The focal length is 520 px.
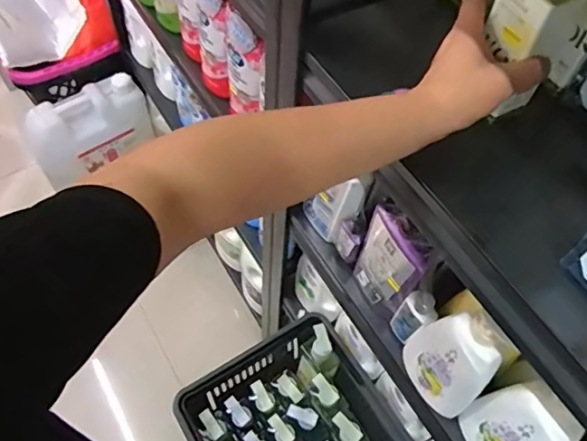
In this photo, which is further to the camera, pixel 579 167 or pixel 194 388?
pixel 194 388

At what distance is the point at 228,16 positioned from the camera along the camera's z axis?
0.804 meters

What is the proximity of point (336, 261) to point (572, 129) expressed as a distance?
409mm

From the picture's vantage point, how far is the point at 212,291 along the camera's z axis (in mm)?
1860

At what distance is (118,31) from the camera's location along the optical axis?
157.9 centimetres

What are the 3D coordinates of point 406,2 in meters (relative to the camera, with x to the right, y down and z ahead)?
(0.143, -0.276, 0.659)

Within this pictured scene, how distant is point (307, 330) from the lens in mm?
1022

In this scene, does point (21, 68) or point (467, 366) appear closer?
point (467, 366)

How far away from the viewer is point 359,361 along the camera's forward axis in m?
1.002

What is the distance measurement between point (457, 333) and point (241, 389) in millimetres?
540

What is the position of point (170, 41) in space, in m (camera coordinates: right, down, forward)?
(-0.276, -0.402, 1.179)

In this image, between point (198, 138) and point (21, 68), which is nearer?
point (198, 138)

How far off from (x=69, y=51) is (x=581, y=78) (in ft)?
5.079

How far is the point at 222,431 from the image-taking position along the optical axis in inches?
38.33

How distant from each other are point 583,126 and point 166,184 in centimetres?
43.6

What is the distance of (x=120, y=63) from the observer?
5.377 feet

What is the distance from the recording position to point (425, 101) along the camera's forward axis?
456 millimetres

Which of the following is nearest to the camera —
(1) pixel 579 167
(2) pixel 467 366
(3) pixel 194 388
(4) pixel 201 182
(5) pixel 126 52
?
(4) pixel 201 182

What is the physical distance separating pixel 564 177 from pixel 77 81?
1539mm

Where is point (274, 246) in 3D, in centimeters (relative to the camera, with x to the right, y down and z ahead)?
(-4.0, 5.6, 112.3)

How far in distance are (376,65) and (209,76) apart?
38.4 centimetres

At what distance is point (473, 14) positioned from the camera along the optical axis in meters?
0.481

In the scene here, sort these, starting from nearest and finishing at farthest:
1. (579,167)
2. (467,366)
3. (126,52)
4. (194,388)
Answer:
(579,167) → (467,366) → (194,388) → (126,52)
